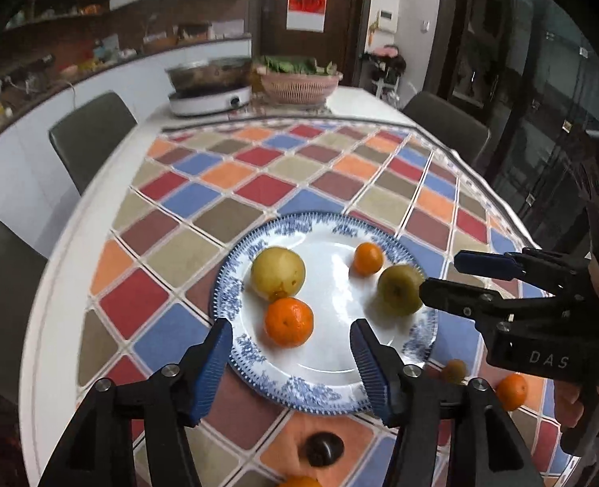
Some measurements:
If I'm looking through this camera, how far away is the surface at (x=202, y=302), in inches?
8.5 inches.
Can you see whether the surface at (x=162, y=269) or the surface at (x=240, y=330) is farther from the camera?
The surface at (x=162, y=269).
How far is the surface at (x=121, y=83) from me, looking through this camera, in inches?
40.1 inches.
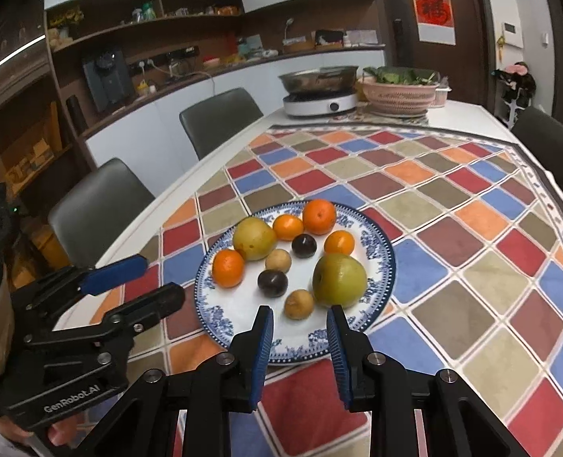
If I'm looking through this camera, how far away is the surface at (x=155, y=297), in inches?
4.6 inches.
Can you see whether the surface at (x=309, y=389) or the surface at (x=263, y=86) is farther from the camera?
The surface at (x=263, y=86).
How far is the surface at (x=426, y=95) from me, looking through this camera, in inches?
19.7 inches.
